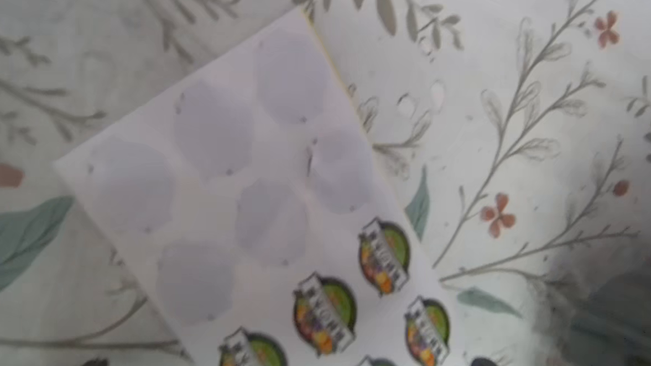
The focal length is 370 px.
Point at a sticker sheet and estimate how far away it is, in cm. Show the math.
Position in the image: (232, 187)
Edge pixels: (176, 334), (394, 195)
Size in the image = √((394 − 176)² + (334 − 195)²) = 259 px
Real size ≈ 7.1 cm
Distance from the camera = focal length × real size ÷ size in the image = 370 × 7.1 ÷ 259 = 10.1 cm
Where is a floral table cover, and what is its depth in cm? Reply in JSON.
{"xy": [579, 12], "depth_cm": 12.4}
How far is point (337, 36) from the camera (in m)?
0.103
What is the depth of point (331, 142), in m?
0.105
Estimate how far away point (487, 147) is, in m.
0.119
